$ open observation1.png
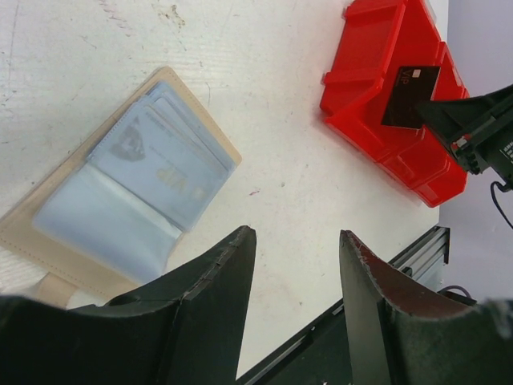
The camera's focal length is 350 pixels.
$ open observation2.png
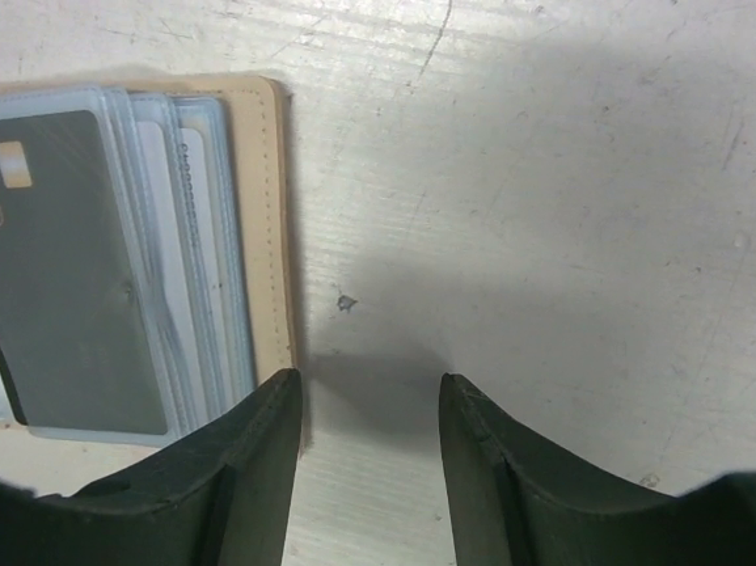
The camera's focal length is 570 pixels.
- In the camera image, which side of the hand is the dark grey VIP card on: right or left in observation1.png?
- Right
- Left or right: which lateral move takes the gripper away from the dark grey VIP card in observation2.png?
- Right
